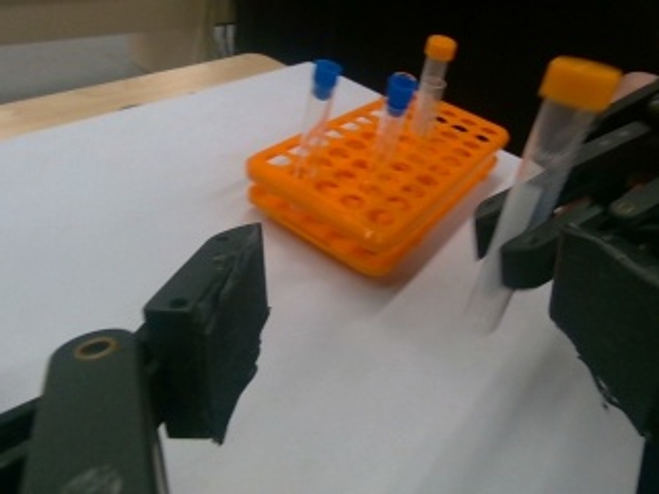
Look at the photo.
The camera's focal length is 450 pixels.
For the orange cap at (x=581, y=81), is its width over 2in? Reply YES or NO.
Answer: NO
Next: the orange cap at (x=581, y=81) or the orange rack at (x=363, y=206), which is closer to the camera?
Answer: The orange cap
